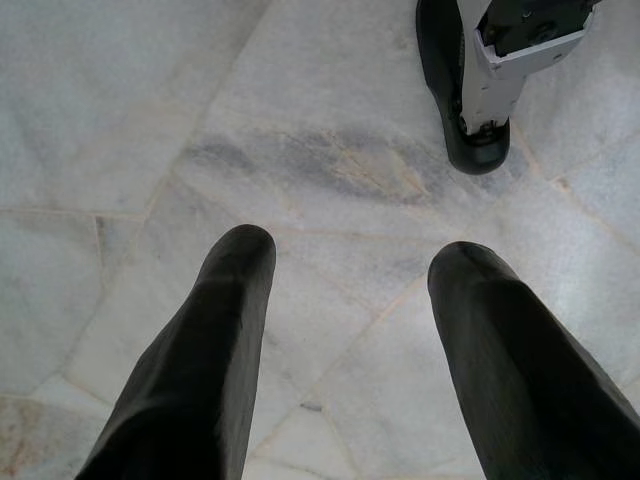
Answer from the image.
The distance between the lens and the spot at x=142, y=158 is 50.7 cm.
The distance between the lens and the spot at x=411, y=56 is 43.9 cm.
The distance between the lens and the spot at x=82, y=312 is 60.1 cm.
The distance between the lens and the spot at x=246, y=115 is 47.7 cm.
The distance between the lens and the spot at x=479, y=264 is 8.7 cm.
The distance between the lens and the spot at x=306, y=289 is 54.5 cm.
The z-distance from the camera to the spot at x=69, y=58 is 47.6 cm.
The segment joining the spot at x=246, y=115 and the spot at x=411, y=56 has a length of 19.6 cm.
